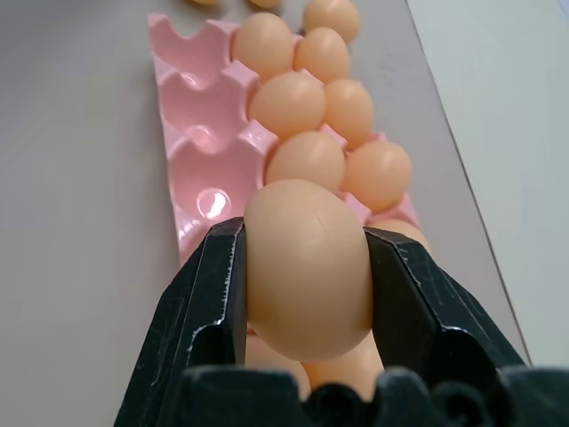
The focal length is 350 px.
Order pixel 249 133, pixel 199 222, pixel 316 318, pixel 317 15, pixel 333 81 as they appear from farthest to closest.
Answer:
pixel 317 15 > pixel 333 81 > pixel 249 133 > pixel 199 222 > pixel 316 318

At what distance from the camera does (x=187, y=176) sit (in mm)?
168

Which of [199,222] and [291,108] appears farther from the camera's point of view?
[291,108]

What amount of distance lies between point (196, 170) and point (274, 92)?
0.202ft

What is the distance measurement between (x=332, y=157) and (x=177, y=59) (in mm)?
119

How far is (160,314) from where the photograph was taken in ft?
0.209

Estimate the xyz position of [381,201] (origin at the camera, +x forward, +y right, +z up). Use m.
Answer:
(0.195, 0.056, 0.006)

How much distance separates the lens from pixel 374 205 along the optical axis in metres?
0.195

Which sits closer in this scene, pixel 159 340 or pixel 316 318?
pixel 159 340

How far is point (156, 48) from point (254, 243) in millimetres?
170

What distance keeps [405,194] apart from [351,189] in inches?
1.38

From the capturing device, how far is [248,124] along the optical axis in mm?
184

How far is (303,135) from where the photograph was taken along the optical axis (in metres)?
0.185

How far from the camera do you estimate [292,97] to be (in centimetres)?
18.8

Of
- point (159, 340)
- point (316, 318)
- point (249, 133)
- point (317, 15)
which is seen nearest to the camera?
point (159, 340)

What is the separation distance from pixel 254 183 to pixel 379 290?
109 millimetres

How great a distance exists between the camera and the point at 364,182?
193 mm

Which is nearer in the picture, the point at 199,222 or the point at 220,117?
the point at 199,222

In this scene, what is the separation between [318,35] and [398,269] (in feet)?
0.673

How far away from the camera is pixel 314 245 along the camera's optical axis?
0.274 feet

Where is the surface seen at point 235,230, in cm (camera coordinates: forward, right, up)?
(8.5, -1.1, -0.4)

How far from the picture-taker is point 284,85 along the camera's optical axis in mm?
193

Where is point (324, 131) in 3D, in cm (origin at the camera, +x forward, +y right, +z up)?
(20.4, 2.5, 4.7)
